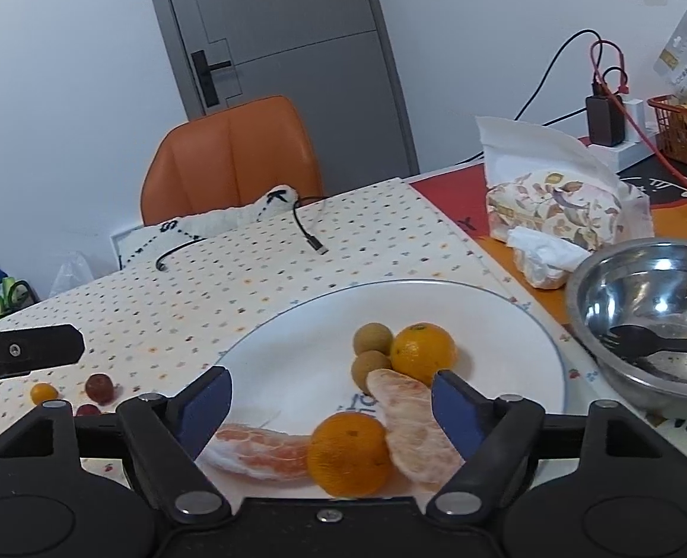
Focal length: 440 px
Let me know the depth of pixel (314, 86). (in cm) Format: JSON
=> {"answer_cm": 168}
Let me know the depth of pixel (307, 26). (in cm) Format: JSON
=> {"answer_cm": 157}
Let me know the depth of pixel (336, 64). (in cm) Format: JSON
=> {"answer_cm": 166}
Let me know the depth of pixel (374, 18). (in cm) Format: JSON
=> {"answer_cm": 161}
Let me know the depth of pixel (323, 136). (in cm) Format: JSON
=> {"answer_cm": 177}
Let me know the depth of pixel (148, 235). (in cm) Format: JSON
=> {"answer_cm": 96}
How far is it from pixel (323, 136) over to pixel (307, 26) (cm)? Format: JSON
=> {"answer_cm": 47}
